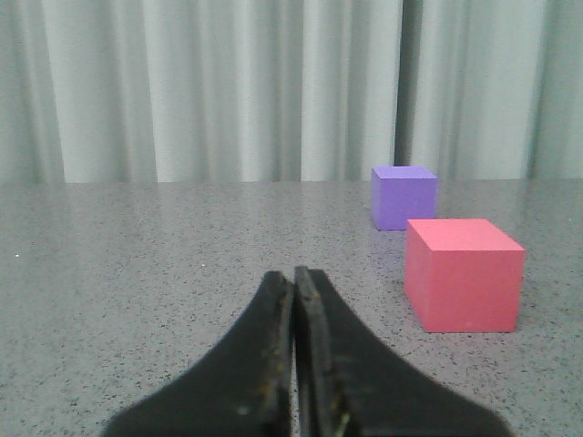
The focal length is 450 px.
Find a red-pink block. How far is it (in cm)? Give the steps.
Position in the image: (465, 266)
Endpoints: (405, 275), (522, 275)
Size in pixels = 522 - 405 = 117 px
True size ≈ 8.1 cm
Depth = focal length · true size / size in pixels = 450 · 8.1 / 117 = 31.2 cm
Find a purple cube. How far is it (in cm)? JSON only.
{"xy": [404, 190], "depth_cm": 48.2}
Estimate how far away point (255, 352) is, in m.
0.077
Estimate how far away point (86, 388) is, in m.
0.256
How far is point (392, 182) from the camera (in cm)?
47.9
